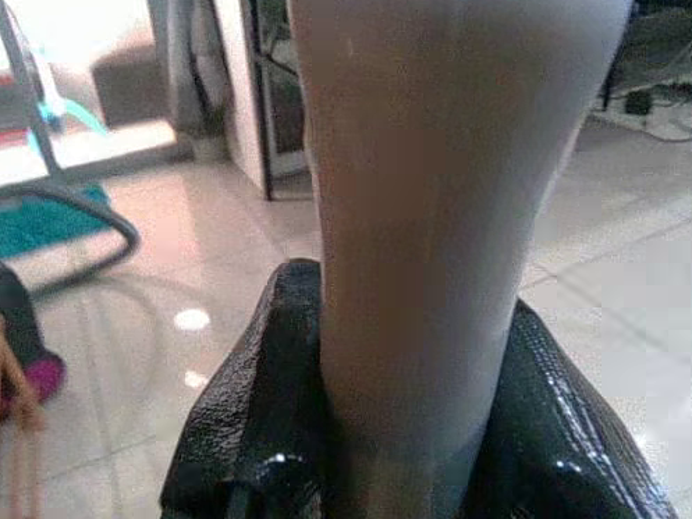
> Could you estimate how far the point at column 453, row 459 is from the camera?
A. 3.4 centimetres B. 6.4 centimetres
B. 6.4 centimetres
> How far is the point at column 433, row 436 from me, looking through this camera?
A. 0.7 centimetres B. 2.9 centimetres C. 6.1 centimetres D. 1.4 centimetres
C. 6.1 centimetres
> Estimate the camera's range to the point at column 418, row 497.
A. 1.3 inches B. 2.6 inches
B. 2.6 inches
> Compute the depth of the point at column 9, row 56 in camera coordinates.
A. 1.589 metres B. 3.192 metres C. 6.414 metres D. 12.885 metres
A. 1.589 metres
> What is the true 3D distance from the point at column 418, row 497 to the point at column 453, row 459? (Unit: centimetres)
0.7 centimetres.
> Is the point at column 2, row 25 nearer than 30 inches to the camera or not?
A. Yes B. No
B. No
